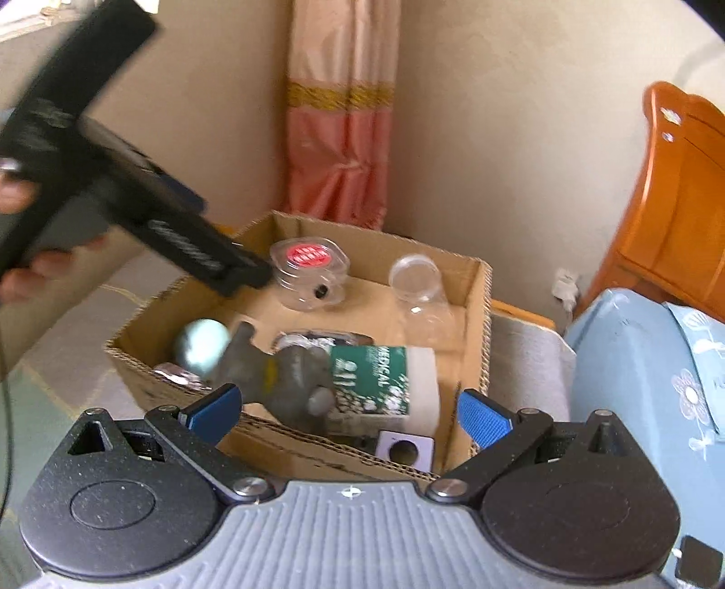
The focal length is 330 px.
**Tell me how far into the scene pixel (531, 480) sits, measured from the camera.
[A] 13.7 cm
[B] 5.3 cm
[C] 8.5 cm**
B

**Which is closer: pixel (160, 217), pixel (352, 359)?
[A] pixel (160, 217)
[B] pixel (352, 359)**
A

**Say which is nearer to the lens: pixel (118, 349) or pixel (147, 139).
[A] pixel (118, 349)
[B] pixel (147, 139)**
A

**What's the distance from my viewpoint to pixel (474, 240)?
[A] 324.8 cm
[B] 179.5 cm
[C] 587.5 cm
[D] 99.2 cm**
D

